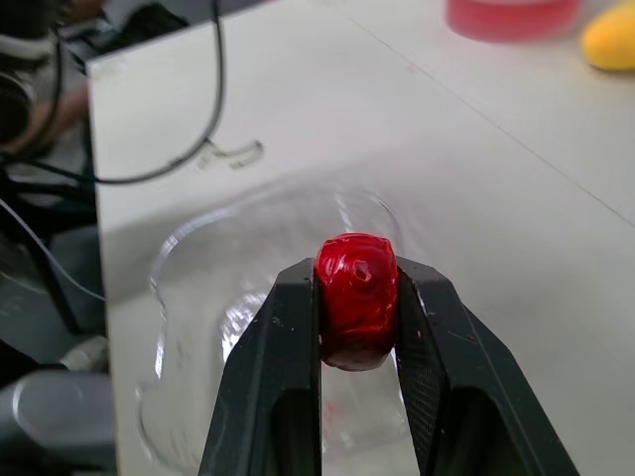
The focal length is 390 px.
Q1. Is distance camera to the red cherry at (356,300) smaller than 2 inches? Reply YES or NO.
A1. NO

Q2. Need depth of point (405,185) from the camera. Give it in inches. Answer in a sentence.
A2. It's roughly 13.2 inches from the lens.

Q3. Can you see whether point (538,188) or point (441,286) is farther from the camera? Answer in a sentence.
A3. My answer is point (538,188).

Q4. Range to point (97,110) (inches)? Tell me briefly.
A4. 20.7 inches.

